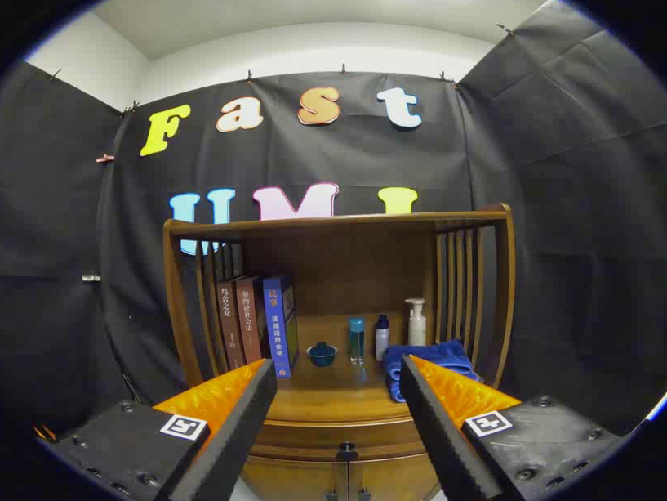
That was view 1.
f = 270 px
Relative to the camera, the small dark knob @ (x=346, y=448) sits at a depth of thirty-six centimetres.
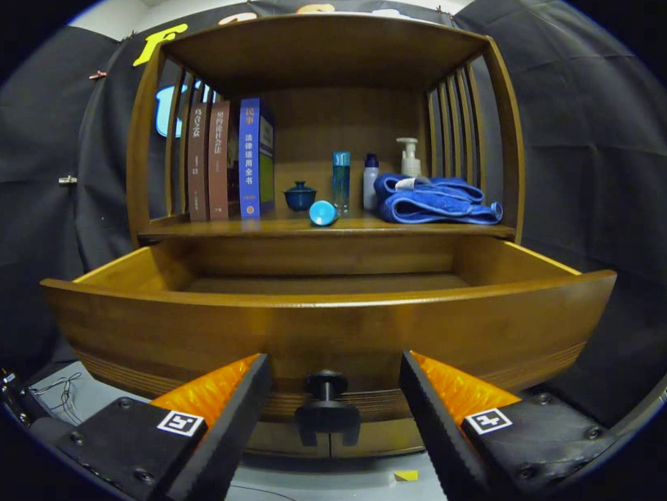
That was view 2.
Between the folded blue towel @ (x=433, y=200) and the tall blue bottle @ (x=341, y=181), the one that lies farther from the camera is the tall blue bottle.
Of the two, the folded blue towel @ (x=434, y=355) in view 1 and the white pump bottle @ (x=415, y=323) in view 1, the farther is the white pump bottle.
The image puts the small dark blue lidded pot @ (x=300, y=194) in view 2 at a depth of fifty-five centimetres.
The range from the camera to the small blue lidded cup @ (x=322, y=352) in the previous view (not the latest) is sixty-three centimetres.
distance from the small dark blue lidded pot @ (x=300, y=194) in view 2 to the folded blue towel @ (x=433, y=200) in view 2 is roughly twenty-eight centimetres
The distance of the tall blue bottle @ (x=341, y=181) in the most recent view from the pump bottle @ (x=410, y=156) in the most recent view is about seventeen centimetres.
